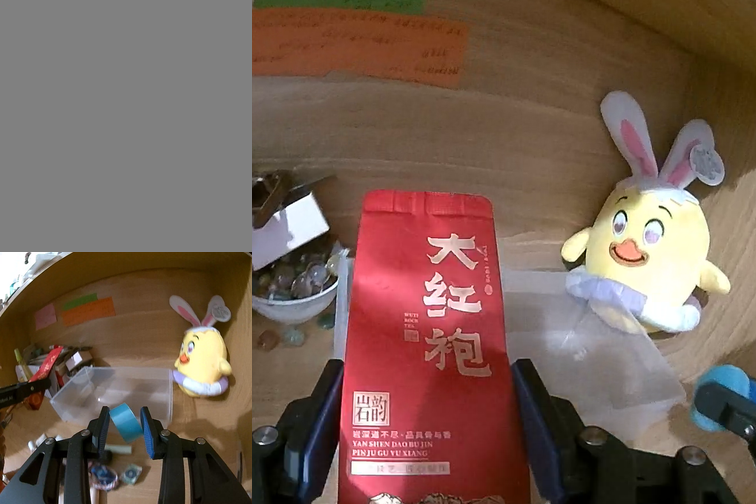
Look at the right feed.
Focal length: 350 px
From the viewpoint of this photo, pixel 349,51 is 0.248 m away.
From the viewpoint of this photo, the upright red tea pouch located at 431,366 is 0.101 m away.
From the viewpoint of this photo, pixel 388,432 is 0.082 m away.
From the viewpoint of this photo, pixel 433,471 is 0.080 m away.
From the viewpoint of this photo, pixel 580,159 is 0.412 m away.
From the viewpoint of this photo, pixel 646,469 is 0.071 m away.
